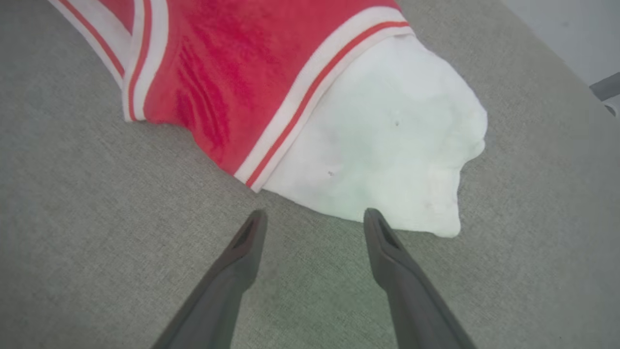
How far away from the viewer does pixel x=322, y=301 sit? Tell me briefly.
The distance between the lens and pixel x=322, y=301 is 15.3 cm.
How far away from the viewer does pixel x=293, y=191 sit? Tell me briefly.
The distance between the lens and pixel x=293, y=191 is 15.0 cm.
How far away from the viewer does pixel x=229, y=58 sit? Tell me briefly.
The distance between the lens and pixel x=229, y=58 is 13.8 cm.
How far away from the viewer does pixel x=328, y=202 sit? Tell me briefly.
The distance between the lens and pixel x=328, y=202 is 14.9 cm.
